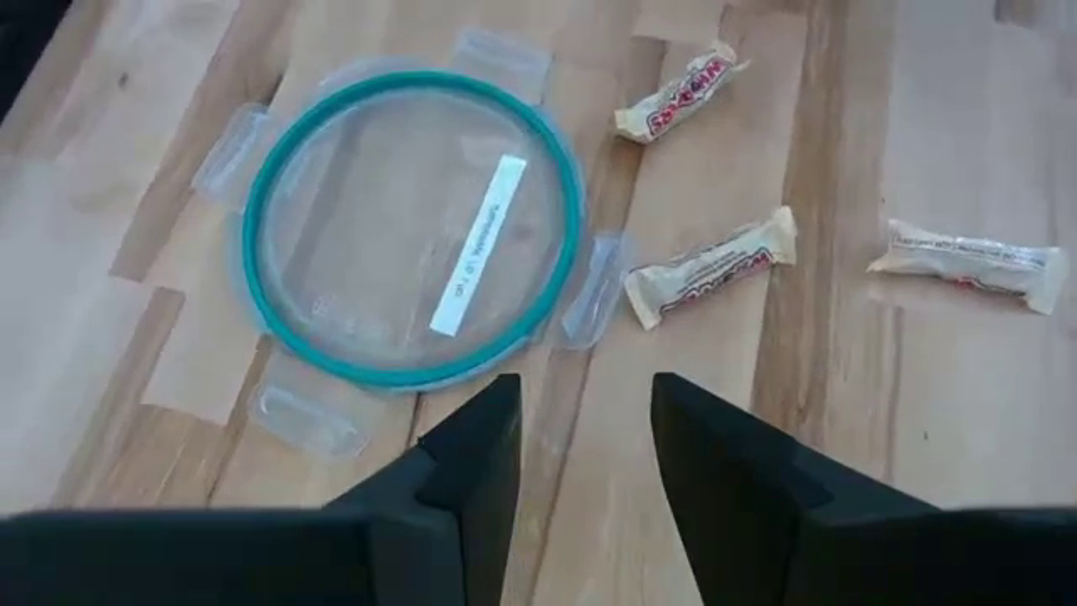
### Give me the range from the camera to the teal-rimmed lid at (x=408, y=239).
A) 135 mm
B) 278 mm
B

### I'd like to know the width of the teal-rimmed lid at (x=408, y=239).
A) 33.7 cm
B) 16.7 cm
B

